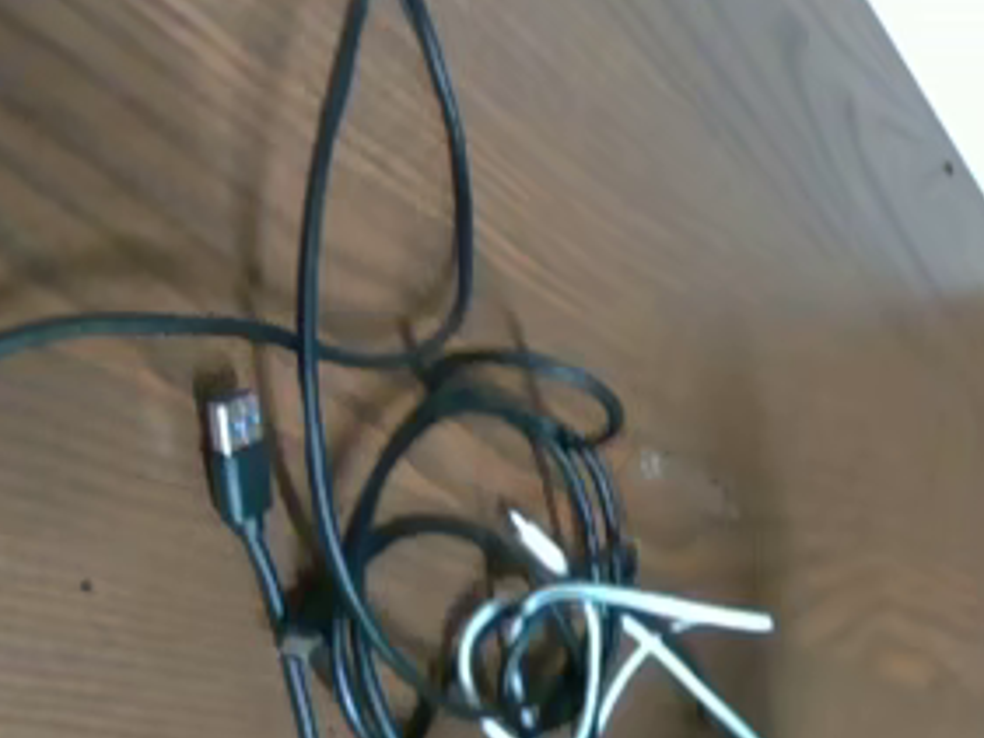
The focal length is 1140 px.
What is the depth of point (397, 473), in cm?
32.7
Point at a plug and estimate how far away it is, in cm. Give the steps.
Pixel: (229, 407)
Edges: (229, 393), (245, 525)
Size in pixels = √((245 − 229)² + (525 − 393)²) = 133 px
Physical size ≈ 3.2 cm
Depth = focal length × physical size / size in pixels = 1140 × 3.2 / 133 = 27.4 cm
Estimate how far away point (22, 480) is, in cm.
23.8
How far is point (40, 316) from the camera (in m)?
0.240
